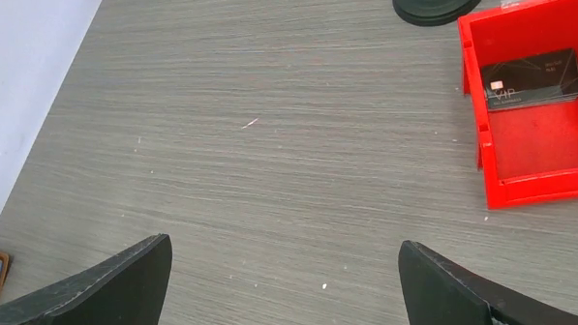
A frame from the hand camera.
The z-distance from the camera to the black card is 0.42 m.
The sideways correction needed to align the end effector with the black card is 0.26 m to the right.
